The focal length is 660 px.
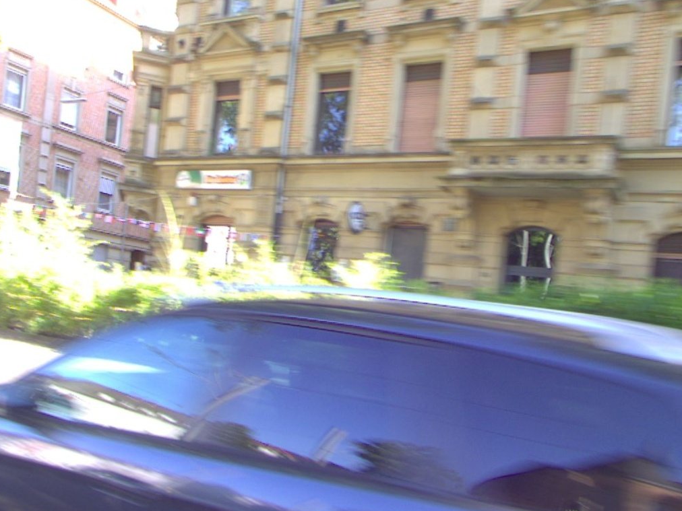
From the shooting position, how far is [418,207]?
1634 cm

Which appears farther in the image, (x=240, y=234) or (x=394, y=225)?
(x=240, y=234)

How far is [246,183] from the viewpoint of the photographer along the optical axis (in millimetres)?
18500

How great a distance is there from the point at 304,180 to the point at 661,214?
8.63 meters

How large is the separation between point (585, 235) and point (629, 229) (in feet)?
2.79

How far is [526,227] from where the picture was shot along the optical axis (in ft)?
49.5

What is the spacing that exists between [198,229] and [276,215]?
2869 millimetres

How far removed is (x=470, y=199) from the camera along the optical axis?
1498 cm

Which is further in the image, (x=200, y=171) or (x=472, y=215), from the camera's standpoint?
(x=200, y=171)

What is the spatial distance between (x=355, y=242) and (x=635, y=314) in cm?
946

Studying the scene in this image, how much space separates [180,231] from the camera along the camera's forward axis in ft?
57.2

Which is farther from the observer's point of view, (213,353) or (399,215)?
(399,215)

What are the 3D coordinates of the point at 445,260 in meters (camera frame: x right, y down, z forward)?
(2.44, 0.15, 15.76)

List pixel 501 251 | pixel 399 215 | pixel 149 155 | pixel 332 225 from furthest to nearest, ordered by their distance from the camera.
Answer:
pixel 149 155 > pixel 332 225 > pixel 399 215 > pixel 501 251

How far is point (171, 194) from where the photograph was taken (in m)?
20.0

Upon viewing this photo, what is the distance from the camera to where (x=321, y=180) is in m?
17.8

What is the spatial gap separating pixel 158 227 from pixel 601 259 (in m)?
12.4

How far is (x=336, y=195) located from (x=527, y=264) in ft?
17.1

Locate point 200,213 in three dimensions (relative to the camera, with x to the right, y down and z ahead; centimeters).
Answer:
(-410, -114, 1945)

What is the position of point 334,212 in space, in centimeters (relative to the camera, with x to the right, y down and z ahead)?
(-18, -106, 1742)

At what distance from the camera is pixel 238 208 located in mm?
18726

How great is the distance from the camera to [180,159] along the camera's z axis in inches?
777

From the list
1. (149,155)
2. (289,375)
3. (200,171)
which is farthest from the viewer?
(149,155)
